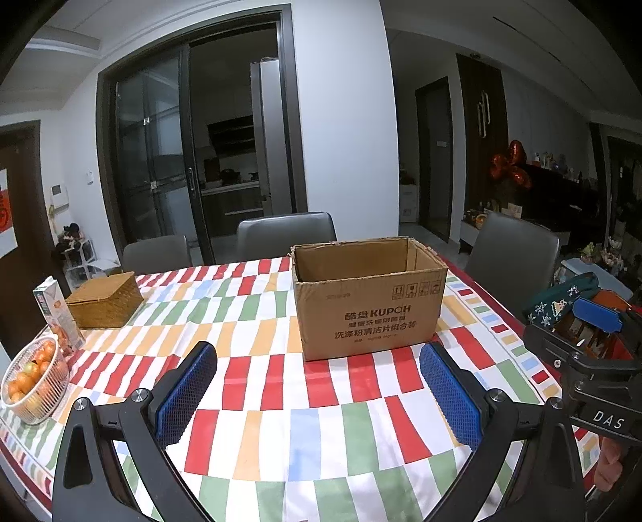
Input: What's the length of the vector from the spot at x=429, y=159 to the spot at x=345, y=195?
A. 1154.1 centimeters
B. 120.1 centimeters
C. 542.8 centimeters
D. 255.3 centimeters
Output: D
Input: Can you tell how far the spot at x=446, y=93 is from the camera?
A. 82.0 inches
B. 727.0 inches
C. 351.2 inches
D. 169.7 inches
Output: A
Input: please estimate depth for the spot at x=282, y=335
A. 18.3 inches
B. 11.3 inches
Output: A
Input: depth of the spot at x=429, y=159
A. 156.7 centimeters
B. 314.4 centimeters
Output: B
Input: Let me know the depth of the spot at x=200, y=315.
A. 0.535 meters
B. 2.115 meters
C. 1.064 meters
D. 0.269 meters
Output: A
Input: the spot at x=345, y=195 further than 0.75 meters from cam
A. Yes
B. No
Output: A
